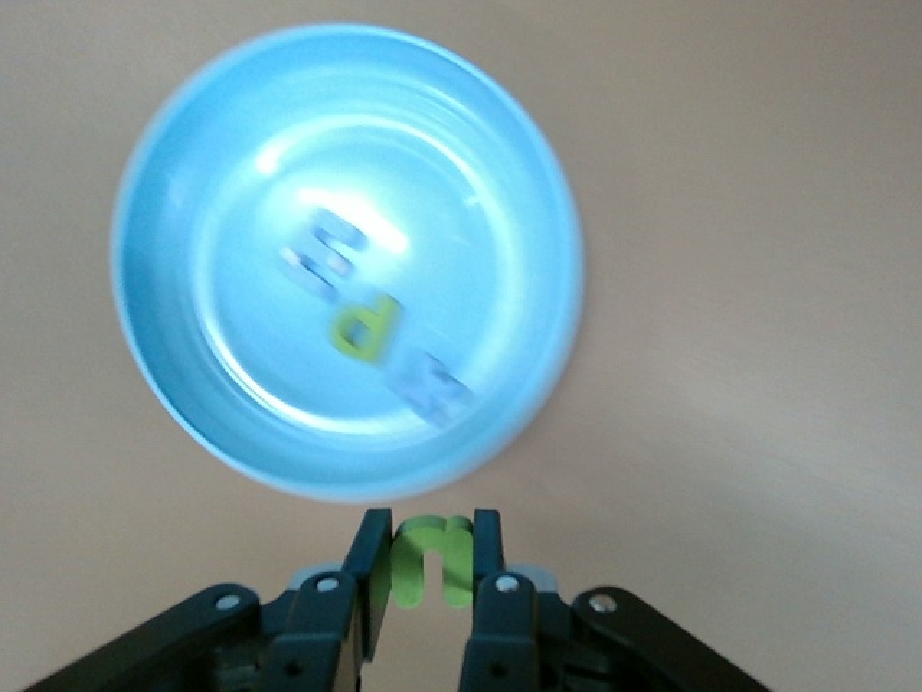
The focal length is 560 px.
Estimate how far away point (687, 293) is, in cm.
25.6
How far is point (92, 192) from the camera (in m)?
0.26
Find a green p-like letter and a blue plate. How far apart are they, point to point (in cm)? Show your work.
Green p-like letter: at (360, 332), depth: about 25.4 cm
Blue plate: at (347, 251), depth: about 25.3 cm
Offset across the image: about 3.7 cm
Depth offset = 25.4 - 25.3 = 0.1 cm
Distance = sqrt(offset across the image^2 + depth offset^2) = sqrt(3.7^2 + 0.1^2) = 3.7 cm
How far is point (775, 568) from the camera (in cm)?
26.6
